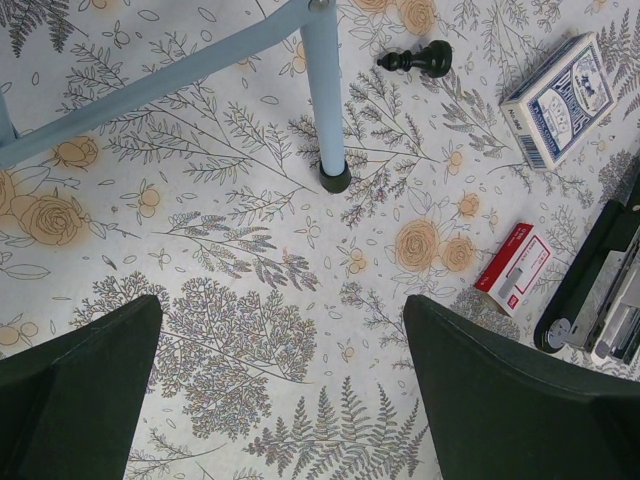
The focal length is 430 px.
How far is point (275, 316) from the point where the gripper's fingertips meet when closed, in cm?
14.1

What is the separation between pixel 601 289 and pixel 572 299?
0.93 inches

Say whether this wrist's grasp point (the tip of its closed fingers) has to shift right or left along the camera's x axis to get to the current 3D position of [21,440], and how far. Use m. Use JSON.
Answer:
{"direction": "left", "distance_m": 0.037}

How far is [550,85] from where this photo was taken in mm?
333

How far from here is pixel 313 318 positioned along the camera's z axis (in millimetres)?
298

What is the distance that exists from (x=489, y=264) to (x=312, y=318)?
161 mm

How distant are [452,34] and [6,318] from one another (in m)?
0.335

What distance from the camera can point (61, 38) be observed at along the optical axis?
210 millimetres

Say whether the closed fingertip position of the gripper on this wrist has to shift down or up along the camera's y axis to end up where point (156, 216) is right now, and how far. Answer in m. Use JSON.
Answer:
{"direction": "up", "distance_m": 0.034}

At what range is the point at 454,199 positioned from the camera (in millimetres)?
335

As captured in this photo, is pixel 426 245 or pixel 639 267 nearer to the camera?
pixel 426 245

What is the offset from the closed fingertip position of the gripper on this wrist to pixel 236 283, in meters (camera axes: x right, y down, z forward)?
(-0.041, 0.007, 0.121)

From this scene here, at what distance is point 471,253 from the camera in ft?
1.149

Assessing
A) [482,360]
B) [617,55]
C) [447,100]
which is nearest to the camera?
[482,360]

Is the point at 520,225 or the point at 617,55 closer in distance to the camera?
the point at 520,225

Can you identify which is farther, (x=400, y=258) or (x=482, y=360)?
(x=400, y=258)

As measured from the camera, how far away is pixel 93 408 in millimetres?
93

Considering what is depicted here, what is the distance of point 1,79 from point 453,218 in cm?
29.9

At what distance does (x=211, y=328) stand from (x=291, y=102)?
150mm

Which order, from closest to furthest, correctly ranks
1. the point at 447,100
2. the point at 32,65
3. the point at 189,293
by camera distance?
the point at 32,65
the point at 189,293
the point at 447,100

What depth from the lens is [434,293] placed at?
340 mm

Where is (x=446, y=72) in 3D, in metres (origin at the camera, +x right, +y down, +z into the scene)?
(0.084, -0.111, 0.292)

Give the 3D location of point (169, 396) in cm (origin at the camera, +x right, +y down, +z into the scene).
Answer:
(-9.4, 9.8, 26.2)

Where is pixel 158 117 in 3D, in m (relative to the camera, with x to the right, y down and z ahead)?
(-0.091, -0.069, 0.236)

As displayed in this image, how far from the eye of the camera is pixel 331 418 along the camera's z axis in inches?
12.47

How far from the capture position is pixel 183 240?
0.826 feet

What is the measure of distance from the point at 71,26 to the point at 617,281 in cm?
45.1
